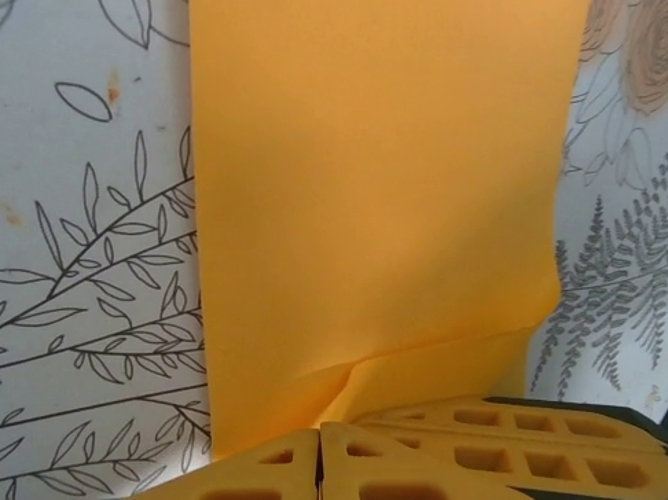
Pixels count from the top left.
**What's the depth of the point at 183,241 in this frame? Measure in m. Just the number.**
0.082

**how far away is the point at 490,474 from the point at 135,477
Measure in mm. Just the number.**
61

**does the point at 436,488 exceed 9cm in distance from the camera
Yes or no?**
No

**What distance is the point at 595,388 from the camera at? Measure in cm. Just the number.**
19.8

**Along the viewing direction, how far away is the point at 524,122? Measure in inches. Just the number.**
4.8

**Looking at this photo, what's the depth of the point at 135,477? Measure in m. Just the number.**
0.089

